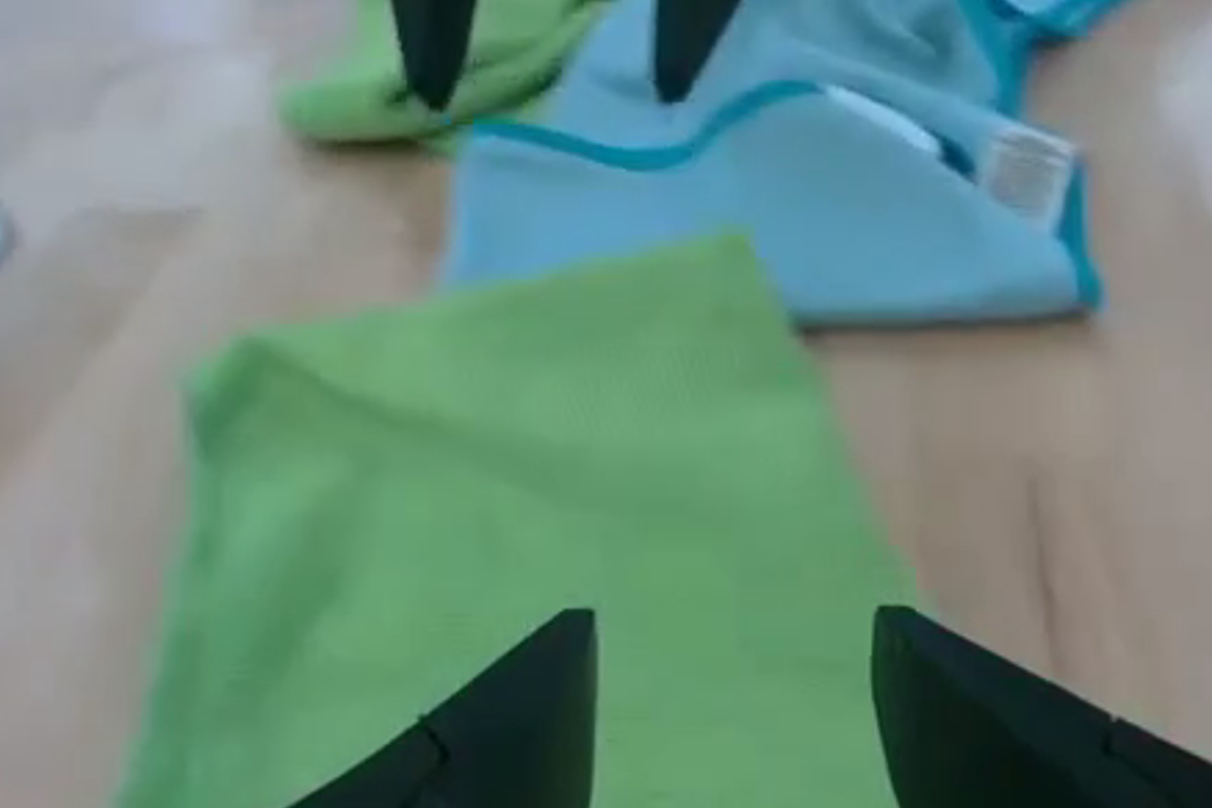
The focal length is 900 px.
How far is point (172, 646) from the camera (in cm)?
20.2
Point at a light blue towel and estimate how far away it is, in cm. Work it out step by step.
Pixel: (892, 244)
Edge pixels: (460, 159), (1075, 159)
Size in pixels = 1075 - 460 = 615 px
True size ≈ 18.7 cm
Depth = focal length × true size / size in pixels = 900 × 18.7 / 615 = 27.4 cm
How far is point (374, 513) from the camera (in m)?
0.222
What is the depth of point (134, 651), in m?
0.202
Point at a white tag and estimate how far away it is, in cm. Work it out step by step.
Pixel: (1027, 161)
Edge pixels: (982, 155), (1067, 189)
Size in pixels = √((1067 - 982)² + (189 - 155)²) = 92 px
True size ≈ 2.6 cm
Depth = focal length × true size / size in pixels = 900 × 2.6 / 92 = 25.4 cm
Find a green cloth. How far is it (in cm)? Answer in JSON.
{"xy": [505, 452], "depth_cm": 23.2}
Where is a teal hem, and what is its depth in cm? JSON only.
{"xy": [635, 159], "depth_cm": 29.5}
